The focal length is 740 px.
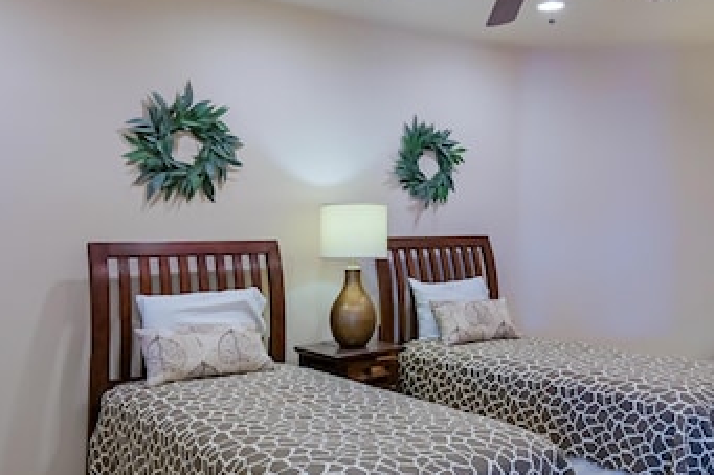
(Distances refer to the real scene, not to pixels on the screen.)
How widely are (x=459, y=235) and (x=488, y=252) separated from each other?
0.79 feet

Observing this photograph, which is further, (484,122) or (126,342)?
(484,122)

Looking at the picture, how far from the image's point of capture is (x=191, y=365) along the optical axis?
3.40m

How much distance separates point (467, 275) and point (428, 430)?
2.64 meters

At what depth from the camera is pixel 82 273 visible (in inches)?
145

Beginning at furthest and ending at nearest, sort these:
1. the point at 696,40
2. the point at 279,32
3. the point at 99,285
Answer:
the point at 696,40, the point at 279,32, the point at 99,285

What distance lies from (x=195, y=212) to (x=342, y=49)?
4.80 feet

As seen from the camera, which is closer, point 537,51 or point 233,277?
point 233,277

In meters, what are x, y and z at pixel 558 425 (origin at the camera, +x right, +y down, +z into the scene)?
(0.94, 0.89, 3.48)

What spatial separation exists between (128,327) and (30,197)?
79 centimetres

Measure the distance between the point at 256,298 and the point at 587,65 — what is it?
3265 mm

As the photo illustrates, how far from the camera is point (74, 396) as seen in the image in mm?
3638

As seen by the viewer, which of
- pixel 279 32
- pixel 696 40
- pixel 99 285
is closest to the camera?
pixel 99 285

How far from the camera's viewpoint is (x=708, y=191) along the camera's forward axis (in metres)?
5.34

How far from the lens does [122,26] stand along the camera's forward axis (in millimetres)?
3817

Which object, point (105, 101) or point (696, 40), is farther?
point (696, 40)

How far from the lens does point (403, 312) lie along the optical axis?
4791 millimetres

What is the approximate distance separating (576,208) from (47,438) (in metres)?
4.02

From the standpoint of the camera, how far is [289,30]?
445 centimetres

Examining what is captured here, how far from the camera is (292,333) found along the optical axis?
14.6 feet

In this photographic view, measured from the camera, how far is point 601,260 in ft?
18.5

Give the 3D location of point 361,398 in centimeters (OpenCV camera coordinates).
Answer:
(2, 67, 306)

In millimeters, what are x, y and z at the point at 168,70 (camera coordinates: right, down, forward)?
(-1012, -897, 3970)
